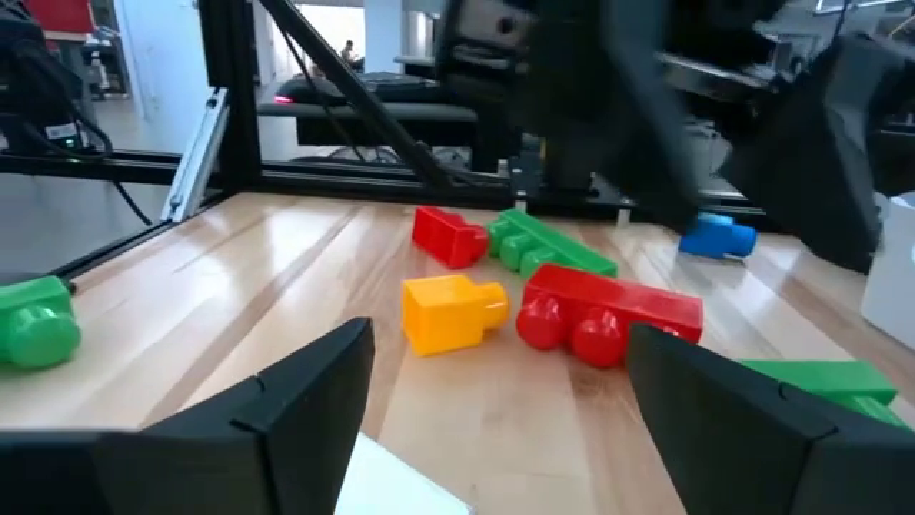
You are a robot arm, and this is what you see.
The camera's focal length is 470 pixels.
Q1. From fingertips to the green brick at (x=551, y=246), what's the distance, in inches?
A1. 9.0

Q2. Is the gripper pointing at the yellow brick at (x=451, y=311) tightly enough, meaning within 1 in? (Y/N)
A2. N.

Q3. In 3D, how far are the fingertips from the red brick at (x=612, y=311), in inches?
A3. 6.0

Q4. What's the forward offset of the yellow brick at (x=451, y=311) from the fingertips along the tool axis, in inches?
A4. 4.9

